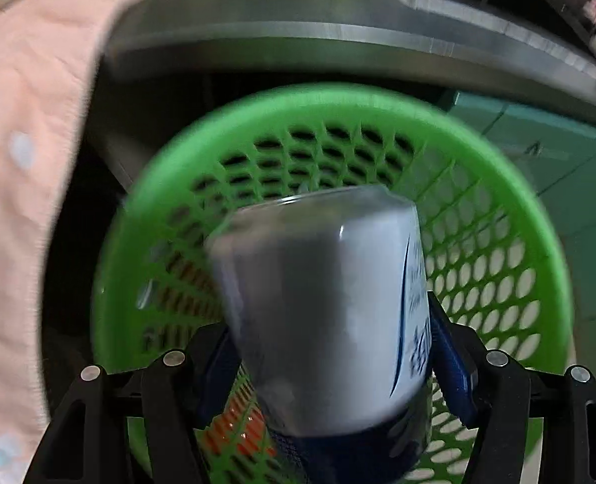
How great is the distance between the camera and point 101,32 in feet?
0.42

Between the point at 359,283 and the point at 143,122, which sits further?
the point at 143,122

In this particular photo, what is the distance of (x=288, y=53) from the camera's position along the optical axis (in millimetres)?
162

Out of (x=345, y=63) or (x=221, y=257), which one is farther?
(x=345, y=63)

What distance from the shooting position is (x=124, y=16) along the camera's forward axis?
0.476 ft

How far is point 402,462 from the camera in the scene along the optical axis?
2.87 inches

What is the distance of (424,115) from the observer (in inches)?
6.75

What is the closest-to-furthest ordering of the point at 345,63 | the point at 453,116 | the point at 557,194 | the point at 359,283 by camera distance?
the point at 359,283 < the point at 345,63 < the point at 453,116 < the point at 557,194

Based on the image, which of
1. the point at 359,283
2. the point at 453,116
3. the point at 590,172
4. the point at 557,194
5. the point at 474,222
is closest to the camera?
the point at 359,283

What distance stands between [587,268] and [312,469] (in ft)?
4.21

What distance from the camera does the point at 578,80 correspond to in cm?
19.1

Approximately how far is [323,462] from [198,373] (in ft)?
0.14

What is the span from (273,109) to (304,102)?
0.062 ft

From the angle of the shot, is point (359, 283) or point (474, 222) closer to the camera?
point (359, 283)

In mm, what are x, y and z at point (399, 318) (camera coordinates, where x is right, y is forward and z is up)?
(25, 72, -19)

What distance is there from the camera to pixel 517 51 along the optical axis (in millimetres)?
180

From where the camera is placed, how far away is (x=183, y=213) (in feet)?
0.54

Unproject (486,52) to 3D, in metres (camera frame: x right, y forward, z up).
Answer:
(0.139, 0.169, 0.143)

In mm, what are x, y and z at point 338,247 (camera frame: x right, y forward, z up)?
(9, 65, -1)

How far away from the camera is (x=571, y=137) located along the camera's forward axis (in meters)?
0.26

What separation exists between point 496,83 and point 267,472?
32.2 cm

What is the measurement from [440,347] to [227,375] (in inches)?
2.58

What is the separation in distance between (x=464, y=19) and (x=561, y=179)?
376mm
